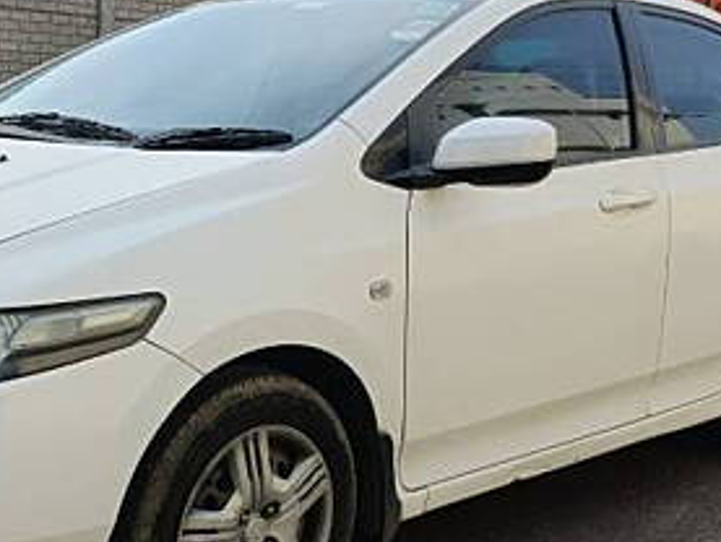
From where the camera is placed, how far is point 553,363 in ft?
11.5

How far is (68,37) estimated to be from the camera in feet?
33.2

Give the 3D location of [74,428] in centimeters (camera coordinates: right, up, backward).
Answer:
(-54, -30, -234)

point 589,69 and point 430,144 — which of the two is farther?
point 589,69

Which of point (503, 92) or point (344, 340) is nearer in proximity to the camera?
point (344, 340)

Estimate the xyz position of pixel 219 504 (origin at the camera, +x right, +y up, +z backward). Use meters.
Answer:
(-0.30, -0.50, -2.70)

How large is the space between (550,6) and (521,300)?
0.91m

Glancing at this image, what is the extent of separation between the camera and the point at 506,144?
305cm

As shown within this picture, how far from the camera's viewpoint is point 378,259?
2.95 meters

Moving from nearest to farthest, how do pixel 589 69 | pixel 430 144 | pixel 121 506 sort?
pixel 121 506
pixel 430 144
pixel 589 69

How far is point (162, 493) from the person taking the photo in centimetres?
252

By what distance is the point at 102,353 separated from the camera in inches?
94.0

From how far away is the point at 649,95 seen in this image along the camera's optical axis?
13.2 feet

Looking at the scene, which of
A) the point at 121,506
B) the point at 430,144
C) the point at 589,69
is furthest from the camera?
the point at 589,69

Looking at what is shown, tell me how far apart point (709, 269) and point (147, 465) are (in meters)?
2.24

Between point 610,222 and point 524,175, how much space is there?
1.94ft

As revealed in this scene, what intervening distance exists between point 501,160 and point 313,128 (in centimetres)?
44

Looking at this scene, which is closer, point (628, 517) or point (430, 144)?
point (430, 144)

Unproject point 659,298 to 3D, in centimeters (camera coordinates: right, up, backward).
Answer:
(88, -9, -390)

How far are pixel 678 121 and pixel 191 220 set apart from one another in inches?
79.7

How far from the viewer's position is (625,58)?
3.96 metres

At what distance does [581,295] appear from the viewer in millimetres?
3558

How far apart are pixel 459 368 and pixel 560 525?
3.49 feet
